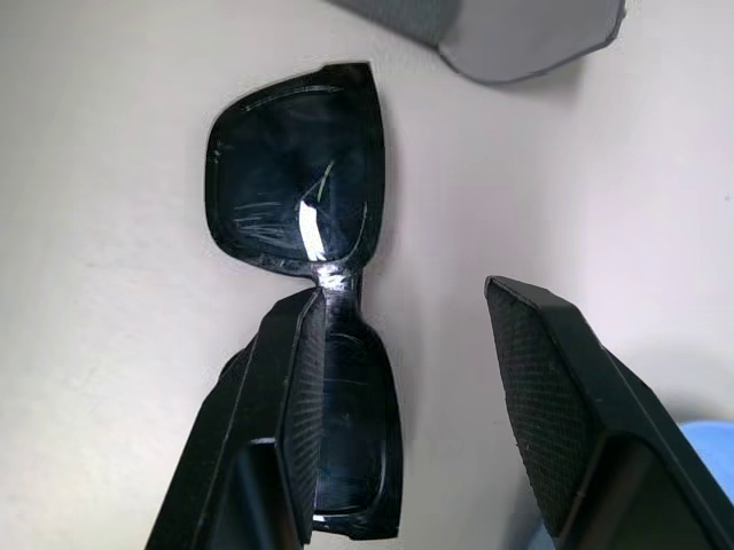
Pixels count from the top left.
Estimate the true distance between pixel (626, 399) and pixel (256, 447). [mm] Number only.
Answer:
51
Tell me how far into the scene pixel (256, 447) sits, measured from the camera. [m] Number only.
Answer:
0.059
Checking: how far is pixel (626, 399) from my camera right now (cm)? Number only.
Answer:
6.1
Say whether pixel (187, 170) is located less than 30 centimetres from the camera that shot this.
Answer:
Yes.
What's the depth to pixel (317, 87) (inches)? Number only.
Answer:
5.6
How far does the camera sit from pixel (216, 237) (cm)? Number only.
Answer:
13.5
